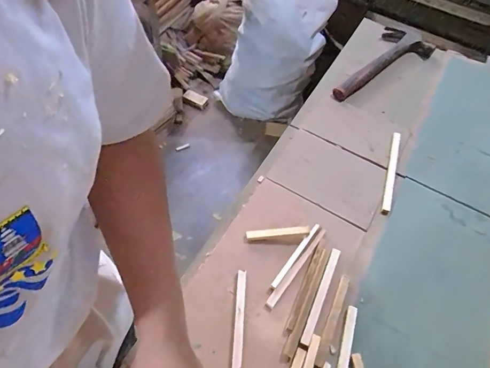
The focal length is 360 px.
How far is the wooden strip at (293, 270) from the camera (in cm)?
60.0
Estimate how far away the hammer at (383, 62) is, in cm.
88.0
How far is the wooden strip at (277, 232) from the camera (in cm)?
62.1
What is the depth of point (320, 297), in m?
0.570
